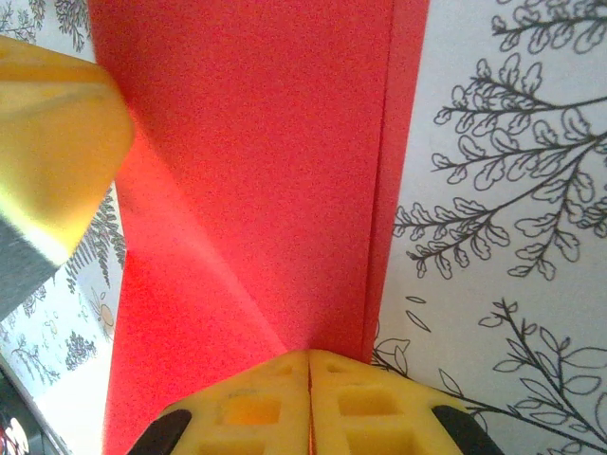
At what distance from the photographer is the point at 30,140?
7.3cm

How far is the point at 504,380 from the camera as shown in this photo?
0.066 m

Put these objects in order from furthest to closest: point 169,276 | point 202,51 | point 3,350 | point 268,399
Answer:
1. point 3,350
2. point 169,276
3. point 202,51
4. point 268,399

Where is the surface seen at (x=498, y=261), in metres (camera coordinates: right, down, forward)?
(0.032, 0.006, 0.062)

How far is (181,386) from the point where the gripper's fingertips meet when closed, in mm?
61

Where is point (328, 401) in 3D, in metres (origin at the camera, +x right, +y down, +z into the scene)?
(0.004, 0.031, 0.066)

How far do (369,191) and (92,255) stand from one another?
138 mm

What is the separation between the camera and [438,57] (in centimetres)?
6.1

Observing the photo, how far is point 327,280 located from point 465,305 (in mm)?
29

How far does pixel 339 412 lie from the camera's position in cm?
6.3

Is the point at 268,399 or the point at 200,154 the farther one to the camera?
the point at 200,154

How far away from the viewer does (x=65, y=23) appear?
132 millimetres

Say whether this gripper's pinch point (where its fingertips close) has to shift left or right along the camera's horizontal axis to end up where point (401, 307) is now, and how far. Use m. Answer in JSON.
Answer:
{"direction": "right", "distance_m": 0.018}

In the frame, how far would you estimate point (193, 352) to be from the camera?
0.122 m

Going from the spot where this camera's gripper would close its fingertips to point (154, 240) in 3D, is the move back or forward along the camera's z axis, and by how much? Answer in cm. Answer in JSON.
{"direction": "forward", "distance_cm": 2.9}

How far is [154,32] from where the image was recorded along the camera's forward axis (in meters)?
0.101

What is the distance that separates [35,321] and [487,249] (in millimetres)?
276

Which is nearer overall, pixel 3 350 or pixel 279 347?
pixel 279 347

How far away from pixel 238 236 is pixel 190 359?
2.10 inches

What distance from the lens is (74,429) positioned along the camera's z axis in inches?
9.33

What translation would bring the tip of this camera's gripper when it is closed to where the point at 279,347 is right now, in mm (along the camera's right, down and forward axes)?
(-8, -4, 5)

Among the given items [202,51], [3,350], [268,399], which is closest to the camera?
[268,399]

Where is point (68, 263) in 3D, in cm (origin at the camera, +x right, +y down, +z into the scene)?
(-11.6, 1.8, 17.9)

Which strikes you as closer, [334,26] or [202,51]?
[334,26]

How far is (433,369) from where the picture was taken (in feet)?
0.241

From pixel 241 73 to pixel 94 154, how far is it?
4.0 centimetres
